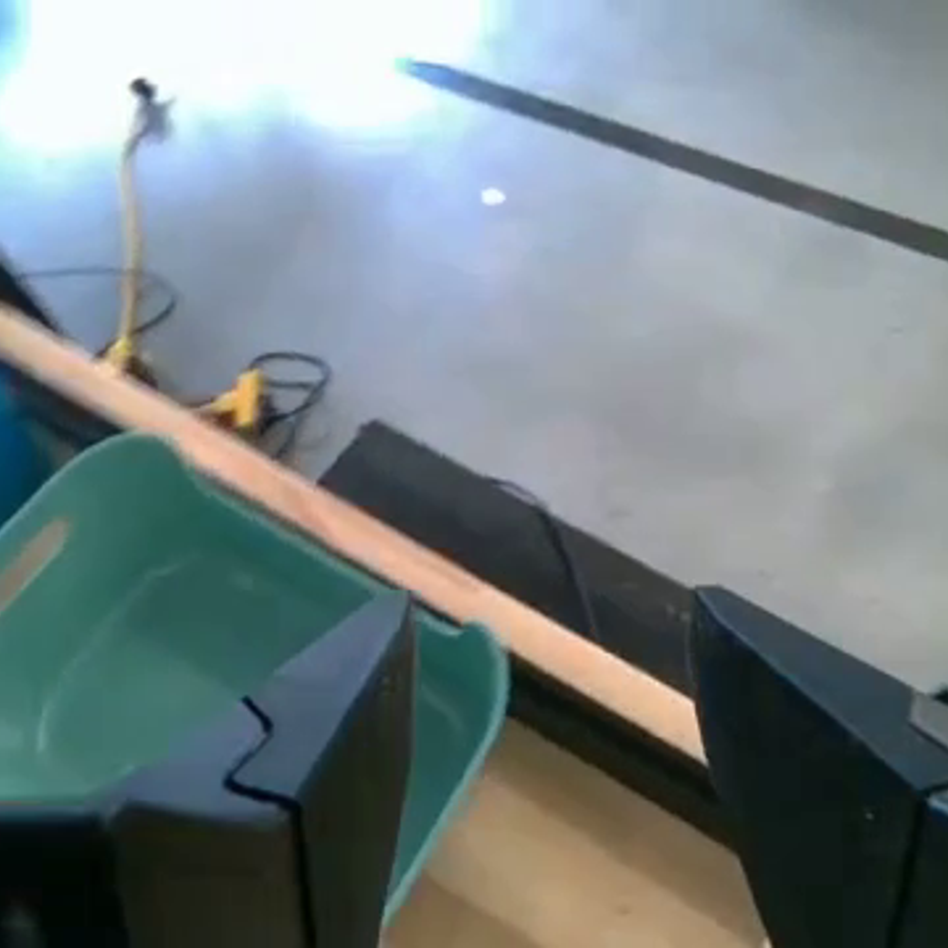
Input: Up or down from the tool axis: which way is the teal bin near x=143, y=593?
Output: down
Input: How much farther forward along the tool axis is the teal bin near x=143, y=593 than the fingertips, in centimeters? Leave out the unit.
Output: 25.9
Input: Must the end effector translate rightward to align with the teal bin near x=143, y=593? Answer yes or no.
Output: no
